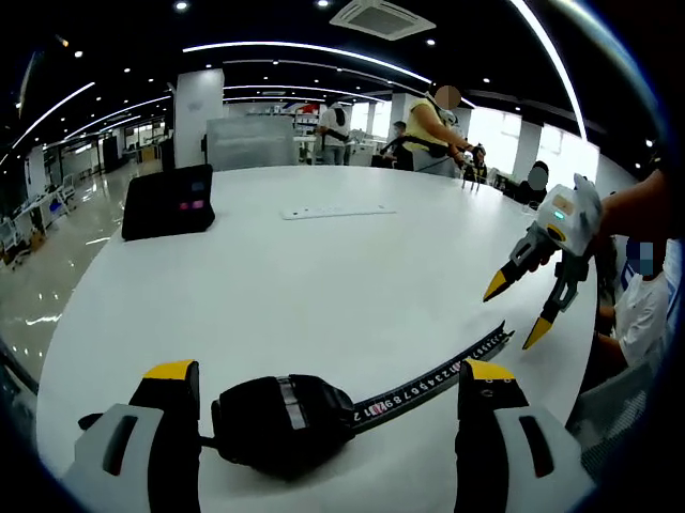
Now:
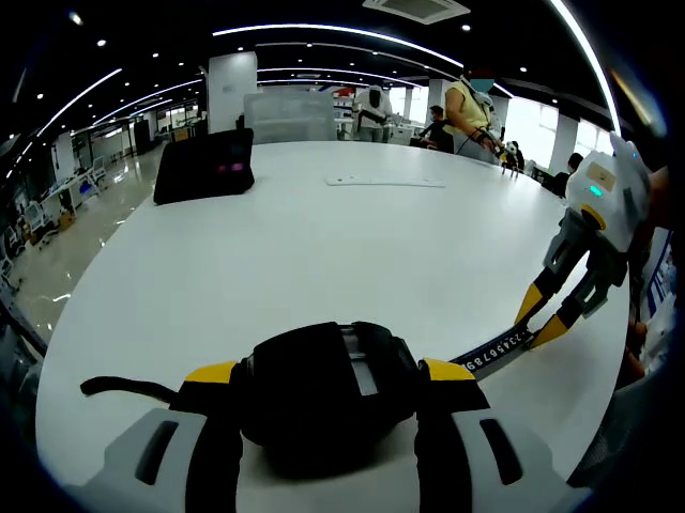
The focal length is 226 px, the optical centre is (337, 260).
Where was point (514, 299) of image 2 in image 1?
[466, 325]
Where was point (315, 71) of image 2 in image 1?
[280, 88]
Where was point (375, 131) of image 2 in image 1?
[337, 150]
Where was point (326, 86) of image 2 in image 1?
[291, 103]
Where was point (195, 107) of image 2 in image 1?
[162, 124]
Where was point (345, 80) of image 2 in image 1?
[309, 97]
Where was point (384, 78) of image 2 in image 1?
[348, 94]
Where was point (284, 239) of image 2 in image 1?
[243, 283]
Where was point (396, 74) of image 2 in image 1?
[360, 90]
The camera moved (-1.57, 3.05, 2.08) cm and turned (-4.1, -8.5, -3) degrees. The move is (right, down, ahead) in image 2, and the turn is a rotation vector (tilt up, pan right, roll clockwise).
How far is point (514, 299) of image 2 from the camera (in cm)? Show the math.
Match in image 1: (466, 325)
Lens distortion: too large to triangulate
Depth by eye ≈ 21.6 cm
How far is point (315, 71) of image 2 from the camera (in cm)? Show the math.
Match in image 1: (280, 88)
Lens distortion: too large to triangulate
Depth by eye ≈ 485.6 cm
